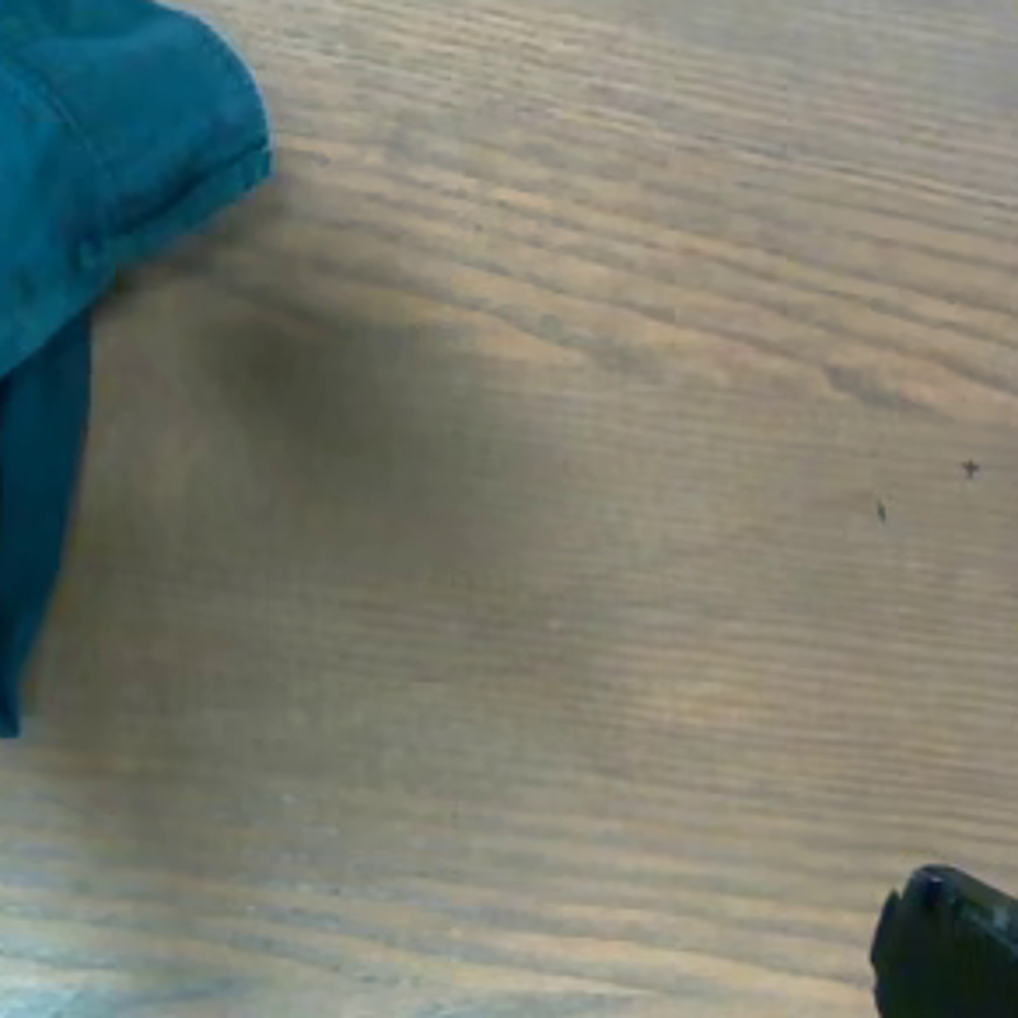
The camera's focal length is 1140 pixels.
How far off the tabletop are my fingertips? about 0.205 m
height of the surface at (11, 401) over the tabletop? about 0.039 m
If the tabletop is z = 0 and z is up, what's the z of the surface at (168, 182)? about 0.091 m
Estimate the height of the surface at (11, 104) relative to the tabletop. about 0.090 m
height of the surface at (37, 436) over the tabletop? about 0.028 m
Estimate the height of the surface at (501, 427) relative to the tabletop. about 0.000 m
